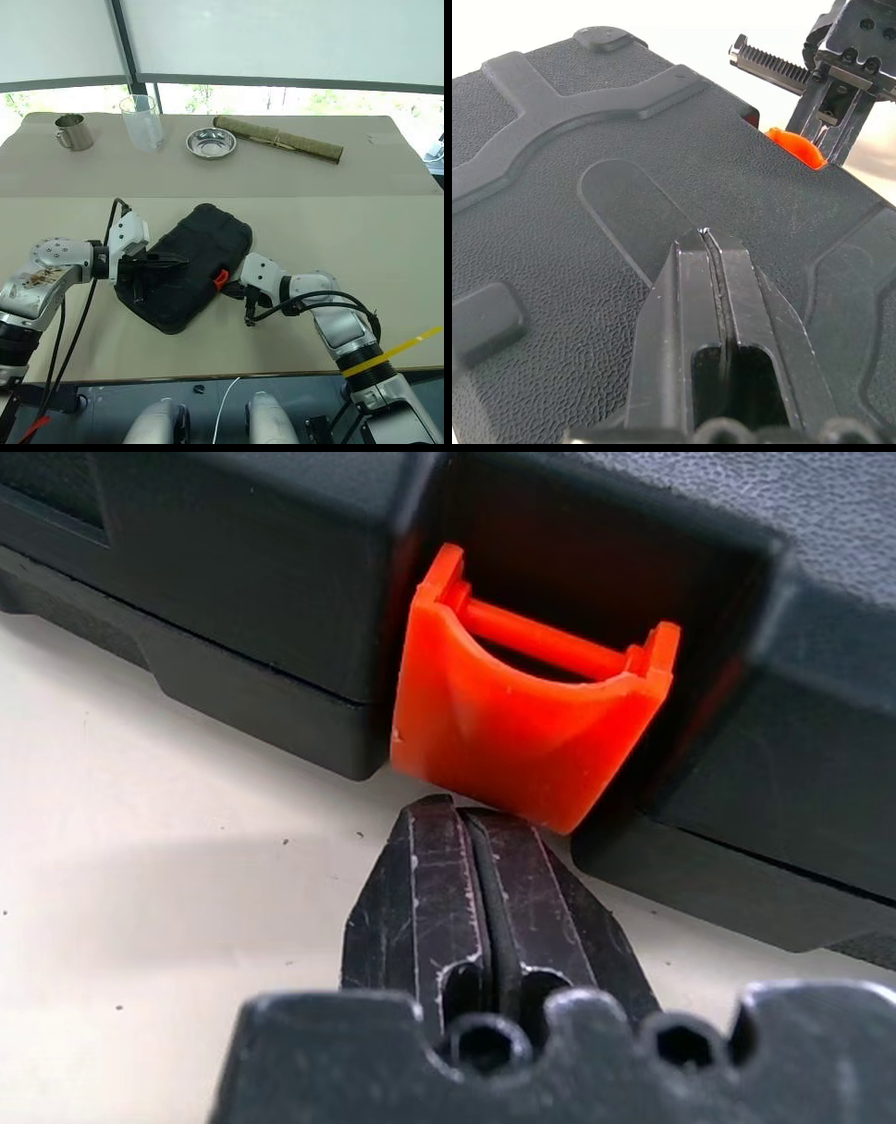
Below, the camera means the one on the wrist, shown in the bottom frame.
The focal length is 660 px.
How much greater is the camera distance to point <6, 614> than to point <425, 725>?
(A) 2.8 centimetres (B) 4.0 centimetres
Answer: B
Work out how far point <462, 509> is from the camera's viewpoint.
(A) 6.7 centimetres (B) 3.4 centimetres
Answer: A
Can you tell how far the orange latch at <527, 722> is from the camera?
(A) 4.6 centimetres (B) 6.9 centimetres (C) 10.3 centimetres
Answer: B
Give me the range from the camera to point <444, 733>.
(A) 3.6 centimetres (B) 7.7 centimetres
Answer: B
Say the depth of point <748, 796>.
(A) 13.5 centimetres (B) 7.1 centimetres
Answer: B
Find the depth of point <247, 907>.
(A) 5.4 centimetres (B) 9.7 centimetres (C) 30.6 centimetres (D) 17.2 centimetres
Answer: B
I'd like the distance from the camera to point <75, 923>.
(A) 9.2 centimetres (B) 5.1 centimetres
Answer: A
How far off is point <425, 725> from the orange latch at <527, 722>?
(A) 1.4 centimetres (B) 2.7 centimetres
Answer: A
